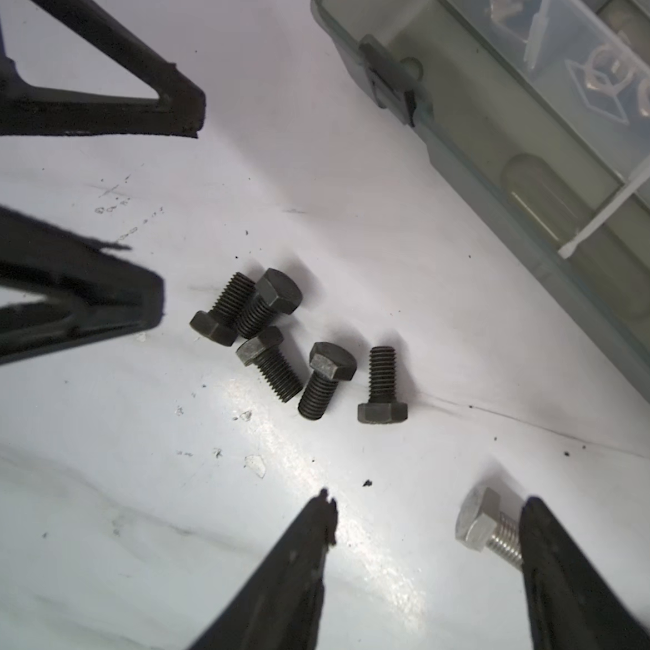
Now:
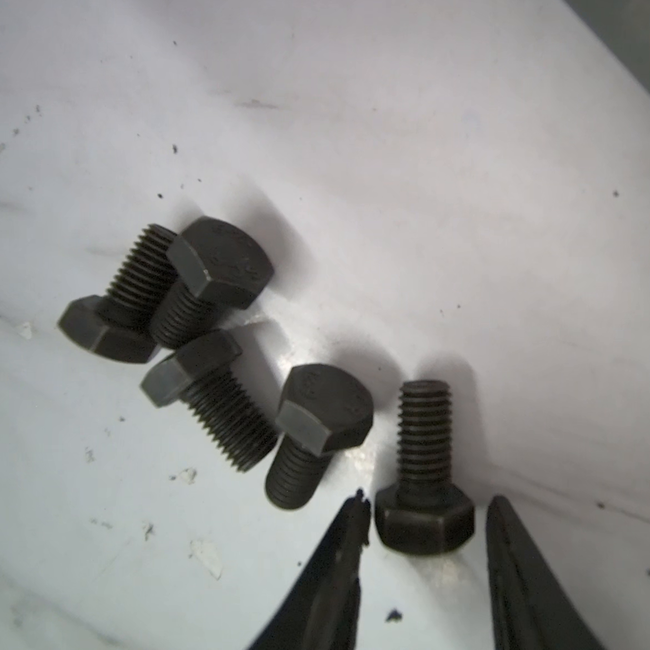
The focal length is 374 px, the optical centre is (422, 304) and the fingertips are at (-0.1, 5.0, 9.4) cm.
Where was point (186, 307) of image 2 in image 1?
[259, 313]
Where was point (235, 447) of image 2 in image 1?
[281, 388]
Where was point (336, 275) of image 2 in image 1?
[336, 298]
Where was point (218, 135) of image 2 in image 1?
[272, 226]
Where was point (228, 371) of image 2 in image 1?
[277, 349]
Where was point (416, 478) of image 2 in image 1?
[378, 393]
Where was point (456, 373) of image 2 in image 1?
[398, 344]
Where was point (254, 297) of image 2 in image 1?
[295, 308]
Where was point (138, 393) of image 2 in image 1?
[216, 369]
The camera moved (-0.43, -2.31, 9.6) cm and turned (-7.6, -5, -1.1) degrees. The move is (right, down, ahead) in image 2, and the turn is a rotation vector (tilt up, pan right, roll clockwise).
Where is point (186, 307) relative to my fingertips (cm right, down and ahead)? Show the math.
Match in image 1: (259, 313)
Lens distortion: small
Without the rotation = (259, 313) rotated by (7.6, 5, 1.1) degrees = (296, 261)
Shift in x = 296 - 186 = 110 px
Pixels from centre = 296 - 422 = -126 px
Depth = (focal length × move right - pixels from centre × move ahead) / shift = (374 × (-0.43) - (-126) × 9.6) / 110 = (-160.82 - (-1209.6)) / 110 = 1048.78 / 110 = 9.5 cm
Right of the camera = (x - centre x) × depth / focal length = (186 - 422) × 9.5 / 374 = -6.0 cm
Down from the camera = (y - centre y) × depth / focal length = (307 - 304) × 9.5 / 374 = 0.1 cm
From the fingertips = (right, down, depth) - fingertips = (-6.0, 0.1, 9.5) - (-0.1, 5.0, 9.4) = (-5.9, -4.9, 0.1) cm
Between the fingers? no
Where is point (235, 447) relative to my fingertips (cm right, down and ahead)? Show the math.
Match in image 1: (281, 388)
Lens distortion: small
Without the rotation = (281, 388) rotated by (7.6, 5, 1.1) degrees = (319, 333)
Shift in y = 333 - 447 = -114 px
Pixels from centre = 333 - 304 = 29 px
Depth = (focal length × move down - pixels from centre × move ahead) / shift = (374 × (-2.31) - 29 × 9.6) / (-114) = (-863.94 - 278.4) / (-114) = -1142.34 / (-114) = 10.0 cm
Right of the camera ≈ -5.0 cm
Down from the camera ≈ 3.6 cm
From the fingertips = (right, down, depth) - fingertips = (-5.0, 3.6, 10.0) - (-0.1, 5.0, 9.4) = (-4.9, -1.4, 0.6) cm
Between the fingers? maybe
